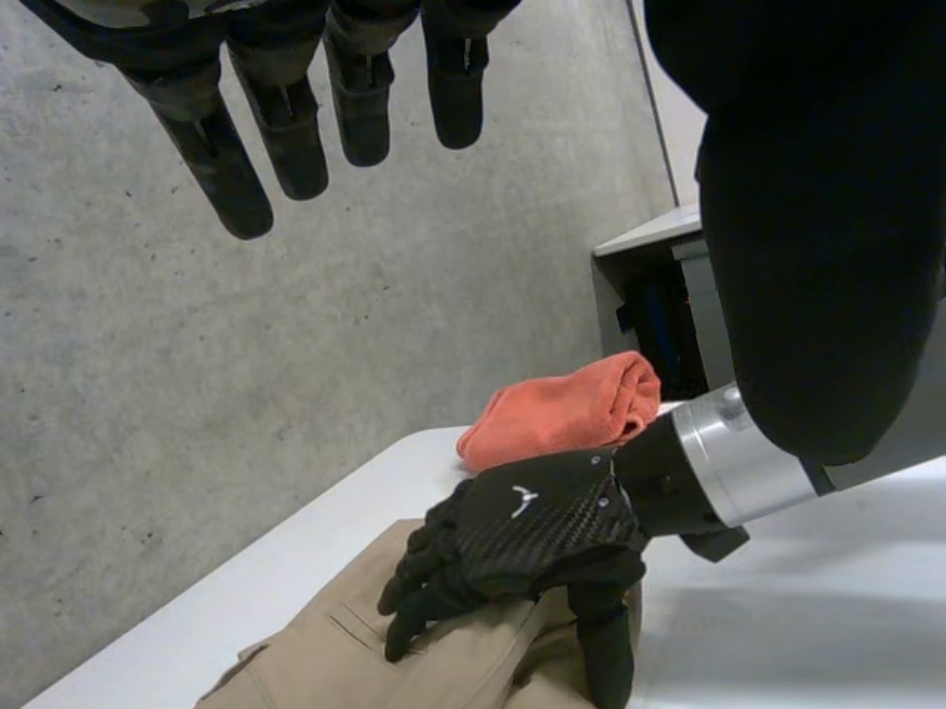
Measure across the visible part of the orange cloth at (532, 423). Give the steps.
Actual size ~ 25.0 cm
Endpoints: (457, 445), (660, 387)
Apparent size = sqrt((660 - 457)**2 + (445 - 387)**2) = 211 px
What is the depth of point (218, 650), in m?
0.51
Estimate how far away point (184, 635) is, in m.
0.55
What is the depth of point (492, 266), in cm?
128.5
